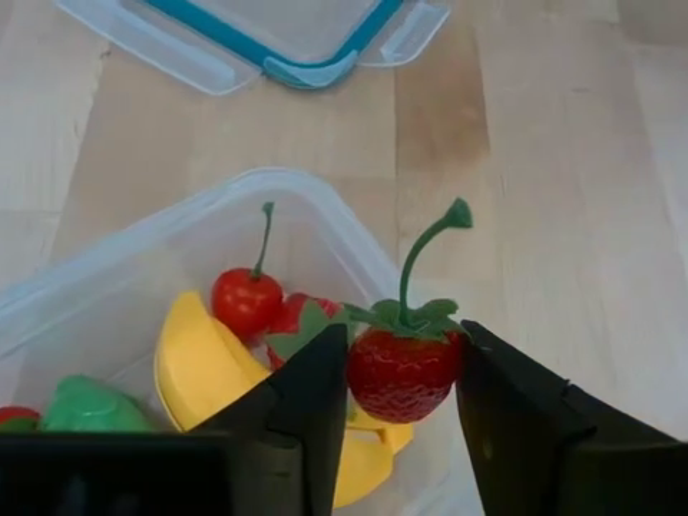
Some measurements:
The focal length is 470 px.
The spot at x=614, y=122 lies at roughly twenty-five centimetres from the camera.
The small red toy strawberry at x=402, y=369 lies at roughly nine centimetres from the camera.
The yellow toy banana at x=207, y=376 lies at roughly fourteen centimetres from the camera.
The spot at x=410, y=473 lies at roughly seventeen centimetres from the camera.
